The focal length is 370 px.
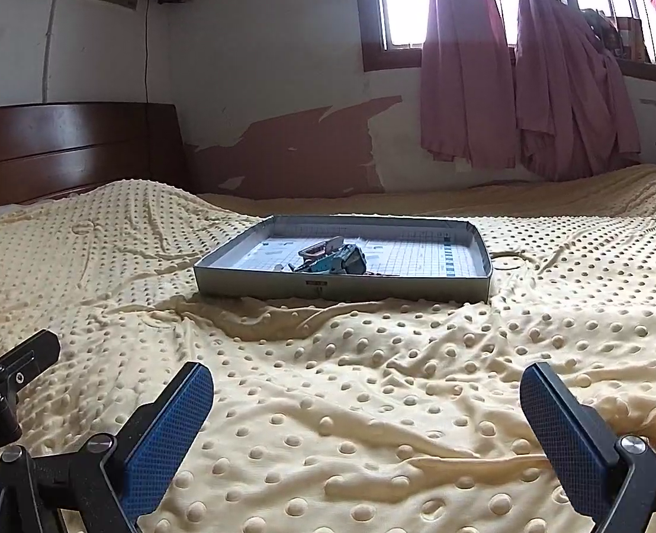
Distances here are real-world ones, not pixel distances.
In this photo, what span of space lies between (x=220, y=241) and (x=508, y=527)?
597mm

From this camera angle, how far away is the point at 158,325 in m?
0.38

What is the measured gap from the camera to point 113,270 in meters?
0.55

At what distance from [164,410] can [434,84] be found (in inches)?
53.41

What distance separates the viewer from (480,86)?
3.580 feet

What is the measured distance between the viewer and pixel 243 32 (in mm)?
1316

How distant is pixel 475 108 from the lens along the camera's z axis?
111.6cm

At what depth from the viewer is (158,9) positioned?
1.25 metres

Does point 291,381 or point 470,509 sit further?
point 291,381

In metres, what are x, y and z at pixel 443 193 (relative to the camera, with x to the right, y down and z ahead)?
(0.403, -0.258, 1.220)

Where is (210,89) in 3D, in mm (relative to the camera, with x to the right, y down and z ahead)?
(-540, -779, 1431)

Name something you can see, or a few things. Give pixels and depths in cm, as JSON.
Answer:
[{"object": "shallow grey metal tray", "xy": [343, 290], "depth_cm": 38.0}]

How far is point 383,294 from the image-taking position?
1.210 feet

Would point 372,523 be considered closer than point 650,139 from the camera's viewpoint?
Yes

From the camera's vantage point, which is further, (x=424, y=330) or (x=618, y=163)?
(x=618, y=163)

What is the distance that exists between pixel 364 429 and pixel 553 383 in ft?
0.39

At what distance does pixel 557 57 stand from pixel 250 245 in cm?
127.5

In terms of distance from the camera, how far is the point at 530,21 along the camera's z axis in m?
0.98
